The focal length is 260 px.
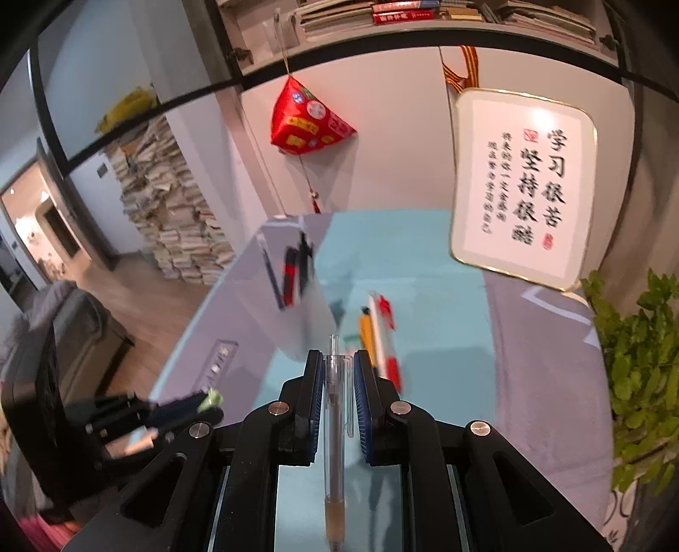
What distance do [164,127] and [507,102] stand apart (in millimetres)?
1042

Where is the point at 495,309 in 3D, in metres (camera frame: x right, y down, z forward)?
(0.188, 0.023, 0.270)

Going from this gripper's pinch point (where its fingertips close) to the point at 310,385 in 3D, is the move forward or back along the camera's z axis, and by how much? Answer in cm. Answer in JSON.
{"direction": "back", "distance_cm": 3.7}

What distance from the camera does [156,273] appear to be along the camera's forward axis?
174.1 cm

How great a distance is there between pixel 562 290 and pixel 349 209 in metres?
0.605

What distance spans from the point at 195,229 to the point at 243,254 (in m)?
0.791

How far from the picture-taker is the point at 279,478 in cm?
20.1

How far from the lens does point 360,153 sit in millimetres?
596

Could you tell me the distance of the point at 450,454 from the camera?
2.49 inches

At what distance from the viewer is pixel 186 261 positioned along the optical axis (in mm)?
1305

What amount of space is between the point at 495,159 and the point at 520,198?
0.058 m

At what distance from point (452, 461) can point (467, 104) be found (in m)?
0.368

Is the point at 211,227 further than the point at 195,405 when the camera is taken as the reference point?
Yes

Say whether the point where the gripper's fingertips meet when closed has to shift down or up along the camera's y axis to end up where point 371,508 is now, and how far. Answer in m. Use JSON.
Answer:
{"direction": "down", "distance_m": 0.150}

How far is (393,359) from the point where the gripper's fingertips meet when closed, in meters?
0.148

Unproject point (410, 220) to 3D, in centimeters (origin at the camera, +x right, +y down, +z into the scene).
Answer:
(12.7, -12.2, 43.2)

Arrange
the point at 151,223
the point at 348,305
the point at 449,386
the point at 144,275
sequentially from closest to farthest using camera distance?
the point at 449,386, the point at 348,305, the point at 151,223, the point at 144,275

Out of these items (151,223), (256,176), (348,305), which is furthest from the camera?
(151,223)

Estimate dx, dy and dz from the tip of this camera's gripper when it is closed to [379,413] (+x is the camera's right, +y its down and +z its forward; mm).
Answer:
(12, 3, -53)

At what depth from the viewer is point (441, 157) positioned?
0.537 metres

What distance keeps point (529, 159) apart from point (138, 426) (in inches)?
18.74

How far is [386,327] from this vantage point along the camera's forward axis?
29.4cm

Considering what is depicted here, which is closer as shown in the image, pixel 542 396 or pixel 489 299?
pixel 542 396

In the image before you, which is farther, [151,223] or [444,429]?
[151,223]

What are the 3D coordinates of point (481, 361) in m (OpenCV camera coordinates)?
(0.149, 0.075, 0.235)

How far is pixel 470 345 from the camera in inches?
9.92

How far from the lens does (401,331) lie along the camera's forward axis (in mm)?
288
